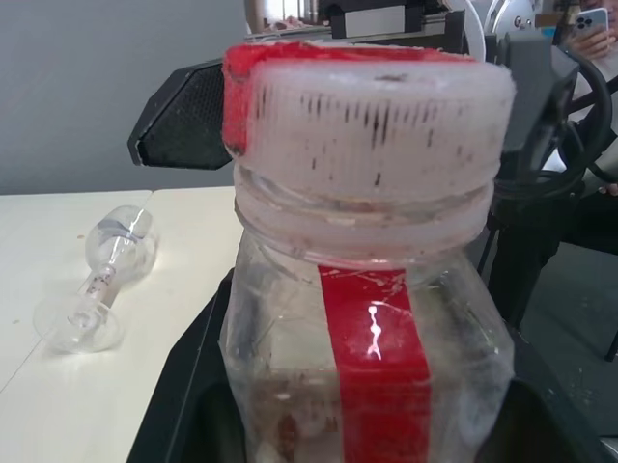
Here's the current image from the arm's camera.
The range from the camera to pixel [108, 280] is 40 cm.
The distance from the camera to pixel [485, 422] is 6 cm.
Seen from the camera, pixel [114, 236] lies at a depth of 42 cm.
The depth at pixel [334, 265] is 6 cm.
Measured from the camera, pixel [96, 371] is 32 cm away.
The estimated depth of pixel [182, 339] from the camera is 7 cm.
The camera sees pixel [418, 27] at a depth of 11 cm.
